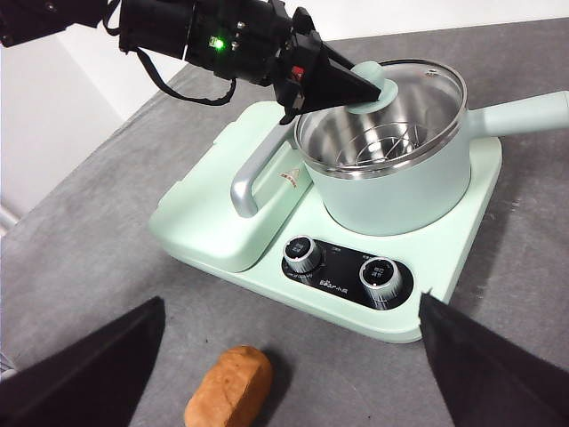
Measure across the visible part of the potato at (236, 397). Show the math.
Actual span ≈ 5.7 cm
Edge pixels: (204, 377), (258, 411)
Span in pixels = √((258 − 204)² + (411 − 377)²) = 64 px
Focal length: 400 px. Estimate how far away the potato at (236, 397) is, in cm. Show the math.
Depth = focal length × actual span ÷ span in pixels = 400 × 5.7 ÷ 64 = 35.6 cm
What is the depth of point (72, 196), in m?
0.813
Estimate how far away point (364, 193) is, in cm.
34.7
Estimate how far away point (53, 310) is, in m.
0.593
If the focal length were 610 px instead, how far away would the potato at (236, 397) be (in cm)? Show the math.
Depth = focal length × actual span ÷ span in pixels = 610 × 5.7 ÷ 64 = 54.3 cm
